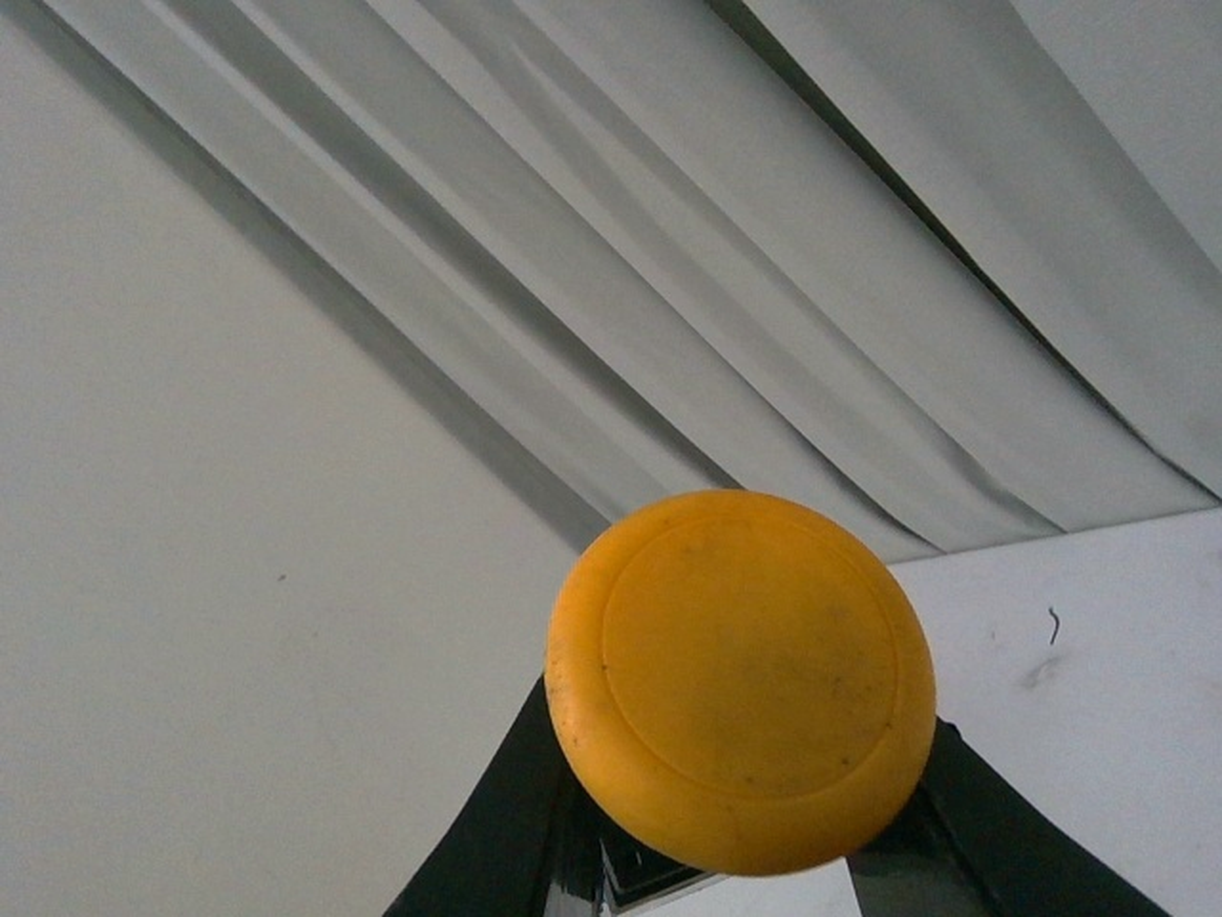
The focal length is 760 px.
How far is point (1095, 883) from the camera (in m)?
0.060
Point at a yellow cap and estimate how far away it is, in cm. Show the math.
Position in the image: (739, 669)
Edge pixels: (547, 682), (932, 682)
Span in the image = 932 - 547 = 385 px
Physical span ~ 3.6 cm
Depth = focal length * physical span / span in the image = 760 * 3.6 / 385 = 7.1 cm
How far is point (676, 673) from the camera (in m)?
0.067
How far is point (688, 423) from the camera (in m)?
0.696
